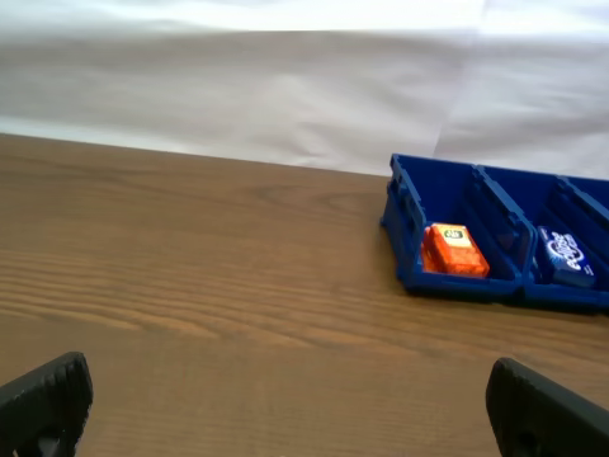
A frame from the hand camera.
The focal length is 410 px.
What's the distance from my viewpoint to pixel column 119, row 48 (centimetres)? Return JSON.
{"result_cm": 52.9}
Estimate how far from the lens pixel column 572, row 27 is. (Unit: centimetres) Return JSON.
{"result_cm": 54.0}
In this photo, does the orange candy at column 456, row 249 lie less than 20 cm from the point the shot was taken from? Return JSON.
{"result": false}
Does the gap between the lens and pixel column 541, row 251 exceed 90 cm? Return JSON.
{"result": false}
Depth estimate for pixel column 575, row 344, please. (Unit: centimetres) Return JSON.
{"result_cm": 36.8}
